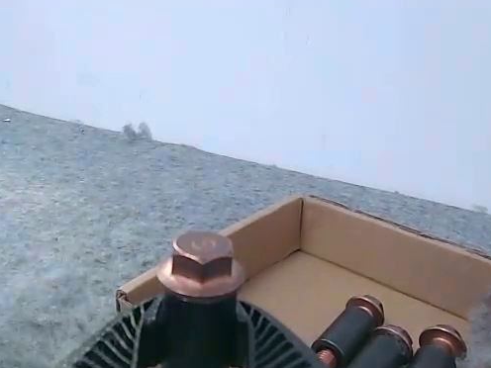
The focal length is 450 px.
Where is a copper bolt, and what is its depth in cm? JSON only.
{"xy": [202, 270], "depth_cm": 10.3}
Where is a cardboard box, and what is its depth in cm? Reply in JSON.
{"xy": [310, 253], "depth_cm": 30.1}
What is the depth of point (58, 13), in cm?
52.3
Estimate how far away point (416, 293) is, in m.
0.263
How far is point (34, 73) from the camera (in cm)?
57.6
